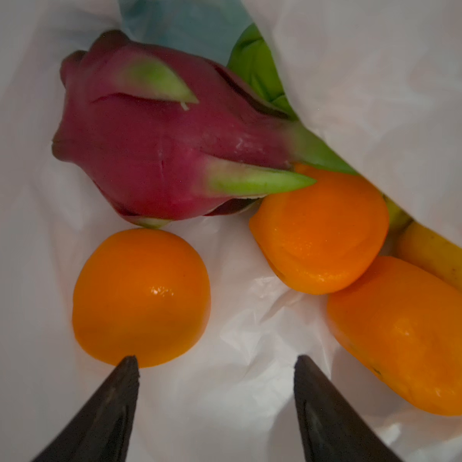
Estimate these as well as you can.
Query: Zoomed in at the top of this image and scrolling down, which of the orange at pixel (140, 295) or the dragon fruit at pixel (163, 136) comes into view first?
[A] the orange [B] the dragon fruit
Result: B
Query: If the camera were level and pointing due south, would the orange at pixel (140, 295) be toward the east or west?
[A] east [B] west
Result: A
